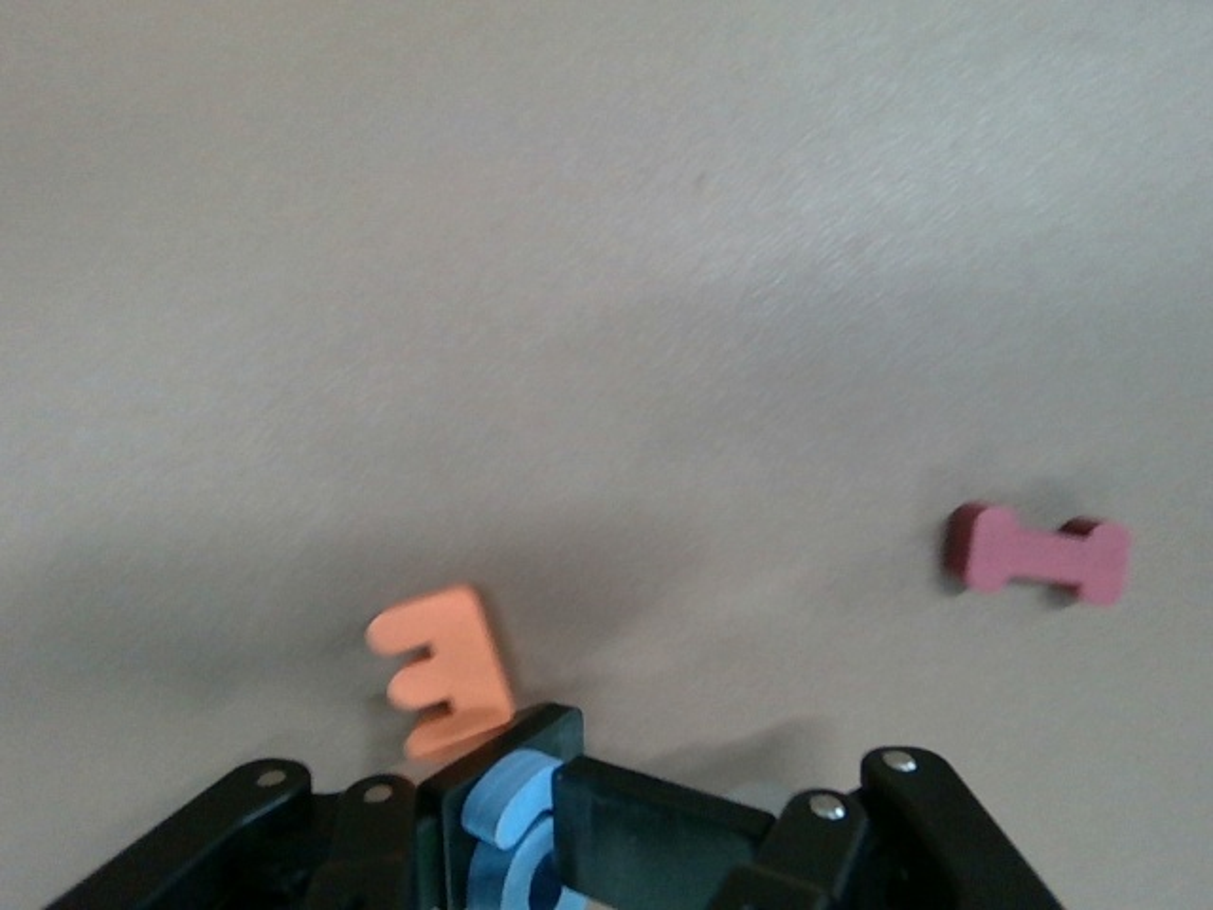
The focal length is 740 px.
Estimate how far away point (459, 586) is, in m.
0.15
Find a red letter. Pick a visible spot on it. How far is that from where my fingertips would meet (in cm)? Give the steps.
Where the fingertips would meet: at (562, 725), depth ≈ 16.4 cm
Red letter: at (1035, 554), depth ≈ 14.4 cm
Ahead = object depth − fingertip depth = 14.4 − 16.4 = -2.0 cm
Right of the fingertips ≈ 9.5 cm
Down from the fingertips ≈ -4.1 cm
Distance = √(ahead² + right² + down²) = √((-2.0)² + 9.5² + (-4.1)²) = 10.5 cm
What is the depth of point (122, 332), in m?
0.14
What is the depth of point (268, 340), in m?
0.14
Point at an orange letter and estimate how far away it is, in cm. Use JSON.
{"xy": [444, 668], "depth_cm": 14.1}
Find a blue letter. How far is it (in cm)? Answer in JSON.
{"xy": [508, 806], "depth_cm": 11.5}
